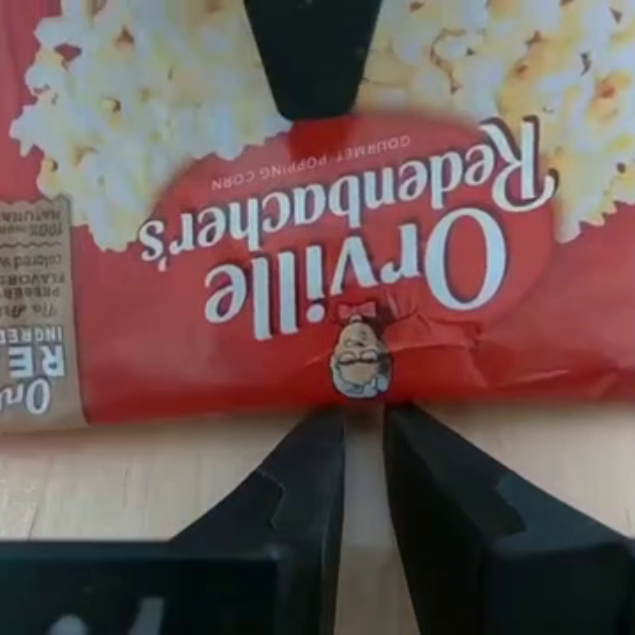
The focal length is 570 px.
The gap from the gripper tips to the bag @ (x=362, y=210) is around 4 cm.
